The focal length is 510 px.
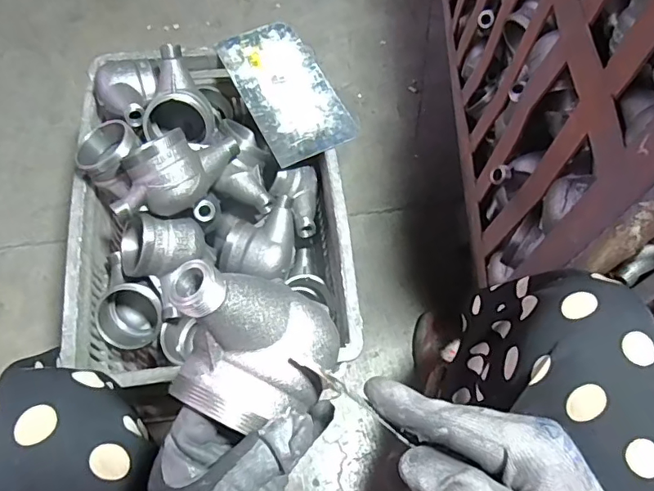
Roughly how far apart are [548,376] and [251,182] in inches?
18.07

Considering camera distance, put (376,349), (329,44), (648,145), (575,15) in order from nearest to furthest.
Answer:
(648,145), (575,15), (376,349), (329,44)

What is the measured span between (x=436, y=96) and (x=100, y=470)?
102.9 centimetres

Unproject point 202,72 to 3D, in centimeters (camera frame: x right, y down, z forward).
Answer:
(-20.5, -28.4, 83.4)

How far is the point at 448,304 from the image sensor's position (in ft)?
2.91

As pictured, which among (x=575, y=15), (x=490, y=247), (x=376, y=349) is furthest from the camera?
(x=376, y=349)

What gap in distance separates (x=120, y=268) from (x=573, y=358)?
0.55 metres

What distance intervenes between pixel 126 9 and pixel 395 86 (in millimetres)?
731

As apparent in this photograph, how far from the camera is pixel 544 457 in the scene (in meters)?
0.24

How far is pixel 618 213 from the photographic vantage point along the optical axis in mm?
448

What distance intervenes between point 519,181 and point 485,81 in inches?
11.47

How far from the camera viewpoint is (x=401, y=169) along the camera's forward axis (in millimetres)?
1079

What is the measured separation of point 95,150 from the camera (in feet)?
2.27

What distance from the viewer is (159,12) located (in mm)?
1311

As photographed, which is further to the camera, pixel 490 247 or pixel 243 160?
pixel 490 247

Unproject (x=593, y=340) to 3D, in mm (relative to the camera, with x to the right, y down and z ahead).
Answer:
(205, 73, 391)

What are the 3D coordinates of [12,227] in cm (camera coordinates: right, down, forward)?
(-65.2, -3.8, 105.2)

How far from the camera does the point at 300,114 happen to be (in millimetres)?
737

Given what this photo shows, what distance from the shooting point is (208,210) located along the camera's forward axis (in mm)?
674

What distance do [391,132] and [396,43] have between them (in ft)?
0.94

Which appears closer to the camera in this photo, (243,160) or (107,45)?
(243,160)

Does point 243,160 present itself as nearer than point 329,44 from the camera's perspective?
Yes

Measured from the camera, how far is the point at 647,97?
1.508 feet
